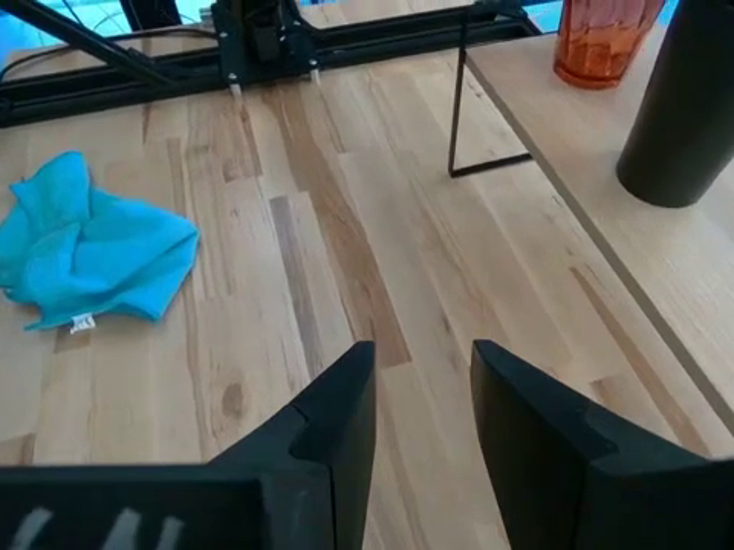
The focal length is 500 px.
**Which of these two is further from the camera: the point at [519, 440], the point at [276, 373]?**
point at [276, 373]

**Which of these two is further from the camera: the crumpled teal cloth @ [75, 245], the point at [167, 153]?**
point at [167, 153]

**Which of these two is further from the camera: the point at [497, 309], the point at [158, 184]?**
point at [158, 184]

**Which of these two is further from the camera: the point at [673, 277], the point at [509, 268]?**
point at [509, 268]

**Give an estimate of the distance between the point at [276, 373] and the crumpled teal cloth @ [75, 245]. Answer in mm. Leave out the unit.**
231

